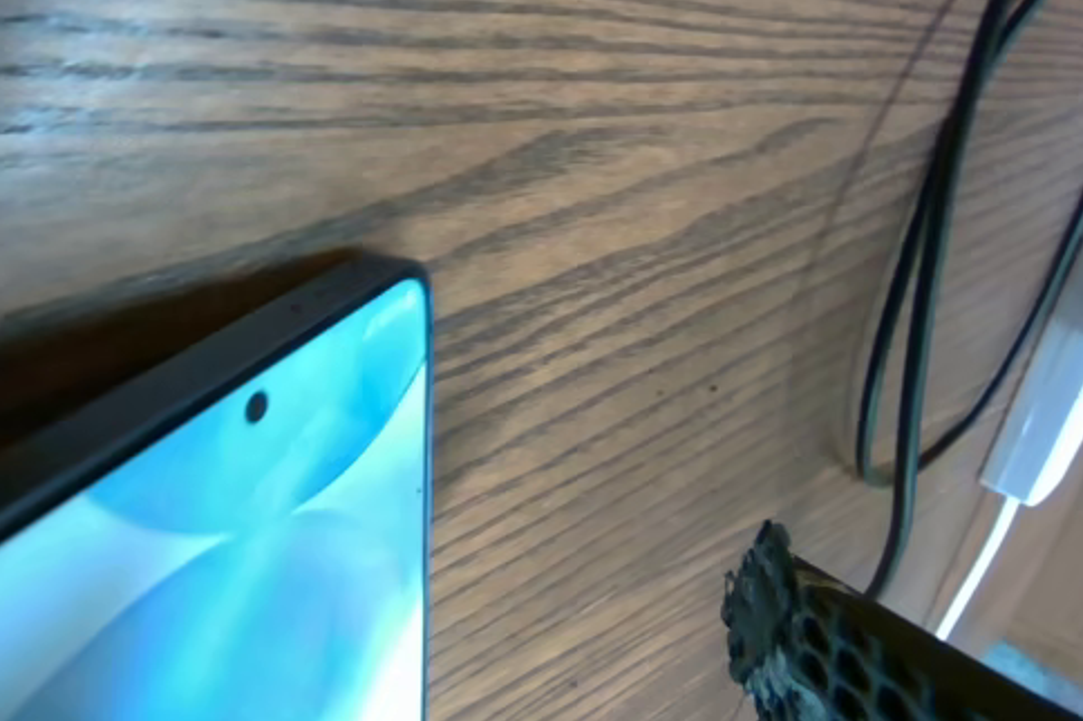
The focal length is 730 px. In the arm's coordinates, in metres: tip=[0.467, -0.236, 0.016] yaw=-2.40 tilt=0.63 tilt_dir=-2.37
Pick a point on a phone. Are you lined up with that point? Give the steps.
Phone: at (177, 578)
Where the gripper would land if it went straight down: (392, 542)
Error right in the image: about -0.030 m
Error up in the image: about 0.016 m, ignoring height (the point only appears below the landing spot because of the viewpoint)
Image right, in the arm's axes = (cos(yaw), sin(yaw)) = (cos(-2.40), sin(-2.40)) = (-0.737, -0.675)
Image up, in the arm's axes = (-sin(yaw), cos(yaw)) = (0.675, -0.737)
Move = error right * image right + error up * image up = -0.030 * (-0.737, -0.675) + 0.016 * (0.675, -0.737) = (0.033, 0.008) m
Target = tip + move = (0.467, -0.236) + (0.033, 0.008) = (0.500, -0.228) m
Length of the move = sqrt(0.033^2 + 0.008^2) = 0.034 m
Lined up (within 0.02 m)? 0.034 >= 0.02, so no
